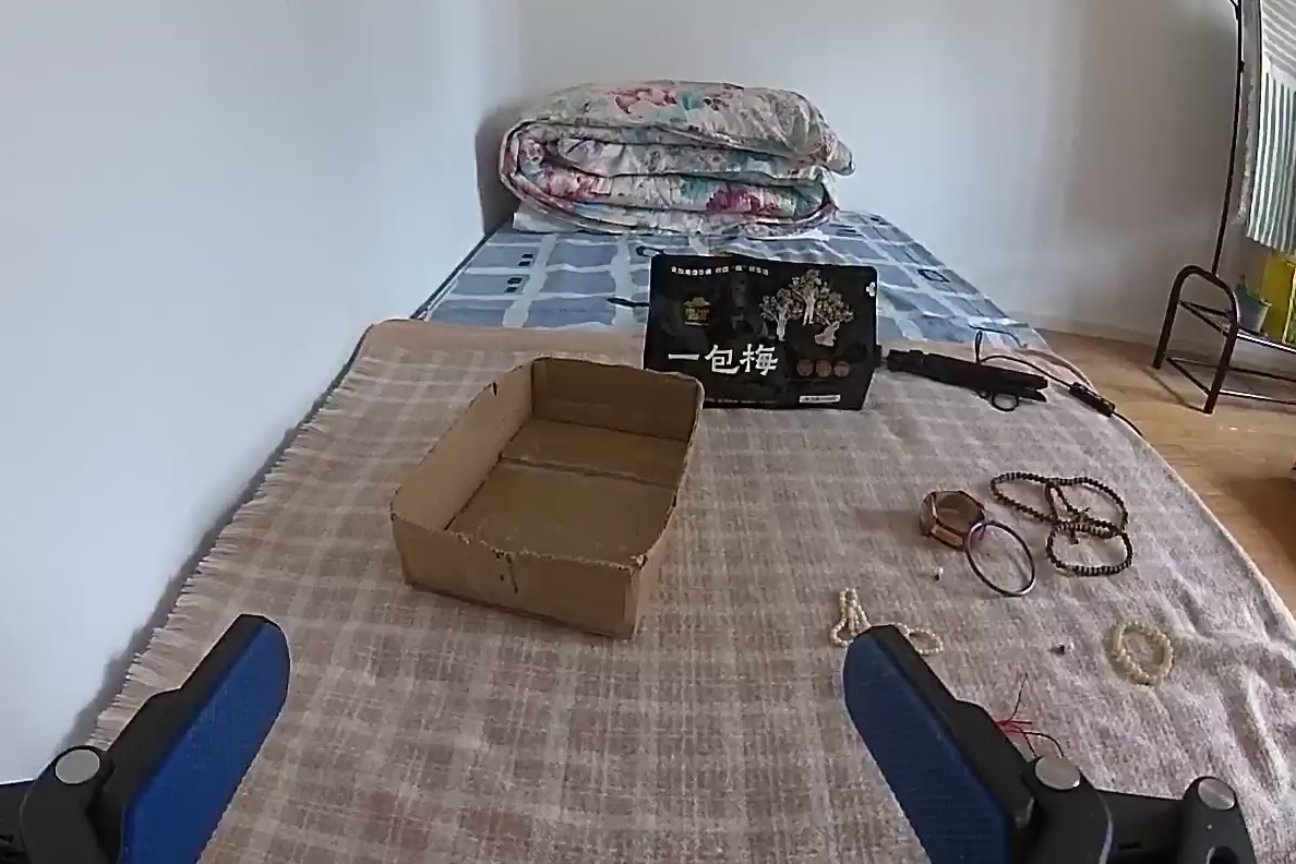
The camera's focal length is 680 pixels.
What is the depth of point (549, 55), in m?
1.61
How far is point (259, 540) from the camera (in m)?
0.48
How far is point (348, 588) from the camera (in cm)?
43.9
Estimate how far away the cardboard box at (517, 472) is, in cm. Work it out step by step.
Actual size ≈ 18.7 cm
Endpoints: (431, 450), (673, 512)
Size in the image = √((673 - 431)² + (512 - 450)²) = 250 px
Depth = focal length × actual size / size in the image = 680 × 18.7 / 250 = 50.9 cm
